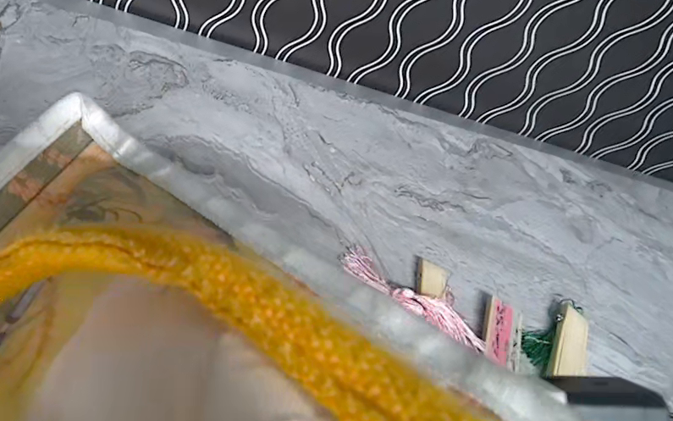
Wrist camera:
Input: Of the two, pixel (247, 170) and pixel (368, 168), which one is farther back?
Output: pixel (368, 168)
Input: Please report the distance between the lens and pixel (620, 318).
Output: 60.7 centimetres
Input: Of pixel (651, 111) and pixel (247, 30), which is a longer way from the camera?
Output: pixel (651, 111)
Input: Are the camera and pixel (646, 214) separated by more than 60 centimetres? Yes or no?
Output: yes
